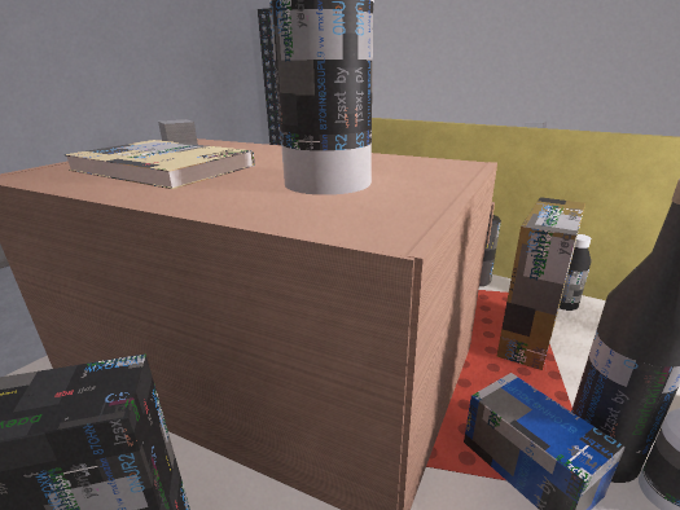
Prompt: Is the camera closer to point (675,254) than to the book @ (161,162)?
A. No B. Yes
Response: B.

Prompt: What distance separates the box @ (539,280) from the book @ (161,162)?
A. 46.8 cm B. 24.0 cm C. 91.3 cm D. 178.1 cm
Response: A.

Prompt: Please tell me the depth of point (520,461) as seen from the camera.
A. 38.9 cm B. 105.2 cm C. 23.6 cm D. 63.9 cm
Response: A.

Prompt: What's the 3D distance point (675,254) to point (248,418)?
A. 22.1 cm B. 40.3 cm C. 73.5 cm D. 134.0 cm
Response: B.

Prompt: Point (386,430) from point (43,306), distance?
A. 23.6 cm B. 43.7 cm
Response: B.

